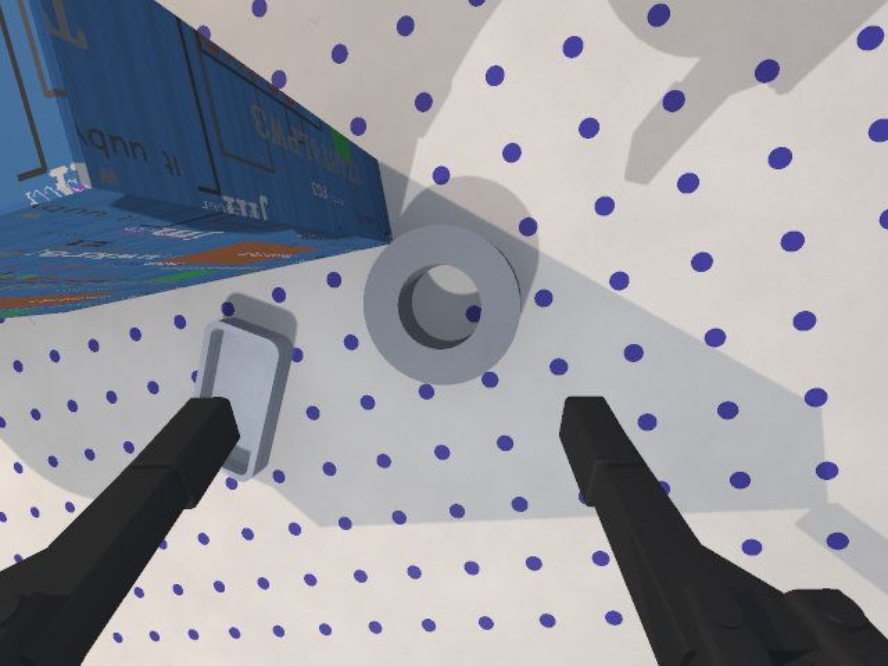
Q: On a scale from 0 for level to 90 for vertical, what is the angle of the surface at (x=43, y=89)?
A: 0°
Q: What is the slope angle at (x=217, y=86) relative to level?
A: 90°
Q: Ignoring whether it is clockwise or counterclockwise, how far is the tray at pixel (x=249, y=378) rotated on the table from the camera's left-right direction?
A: 73°
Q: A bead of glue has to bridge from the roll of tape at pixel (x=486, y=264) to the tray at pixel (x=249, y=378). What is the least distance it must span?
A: 5 centimetres
